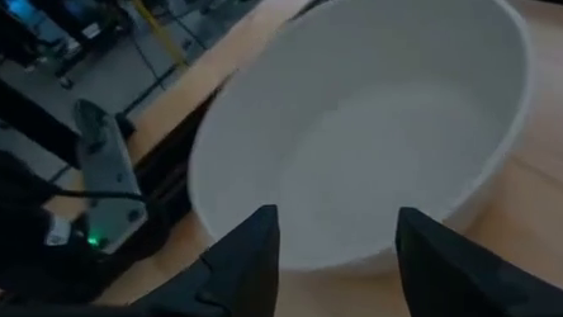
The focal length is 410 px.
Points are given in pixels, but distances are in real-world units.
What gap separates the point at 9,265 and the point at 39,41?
3716 millimetres

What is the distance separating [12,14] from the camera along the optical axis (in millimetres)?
3262

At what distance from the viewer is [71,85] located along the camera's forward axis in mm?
3179

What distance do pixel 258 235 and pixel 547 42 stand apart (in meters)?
0.23

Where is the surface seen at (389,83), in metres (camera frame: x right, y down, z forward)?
(0.072, -0.050, 0.270)

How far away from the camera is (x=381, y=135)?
259 mm

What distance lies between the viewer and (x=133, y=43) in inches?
118.84

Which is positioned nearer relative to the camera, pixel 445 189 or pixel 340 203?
pixel 445 189

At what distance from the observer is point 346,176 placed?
25.5cm

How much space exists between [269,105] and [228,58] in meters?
0.17

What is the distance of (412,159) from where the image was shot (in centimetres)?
23.7

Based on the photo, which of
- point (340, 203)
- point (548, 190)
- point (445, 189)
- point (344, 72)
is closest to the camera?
point (548, 190)

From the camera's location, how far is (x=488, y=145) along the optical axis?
20.7cm

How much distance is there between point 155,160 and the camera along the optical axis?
13.69 inches

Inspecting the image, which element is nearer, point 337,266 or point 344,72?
point 337,266

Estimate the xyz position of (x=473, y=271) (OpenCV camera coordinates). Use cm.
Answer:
(3.3, 1.9, 6.9)

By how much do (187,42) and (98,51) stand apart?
5.014 ft

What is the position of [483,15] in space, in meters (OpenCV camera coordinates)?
(0.096, -0.067, 0.191)

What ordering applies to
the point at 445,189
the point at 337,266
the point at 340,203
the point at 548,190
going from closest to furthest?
1. the point at 337,266
2. the point at 548,190
3. the point at 445,189
4. the point at 340,203

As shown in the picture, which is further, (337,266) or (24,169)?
(24,169)

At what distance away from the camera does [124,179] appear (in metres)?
0.34

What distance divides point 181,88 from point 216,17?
6.429 ft
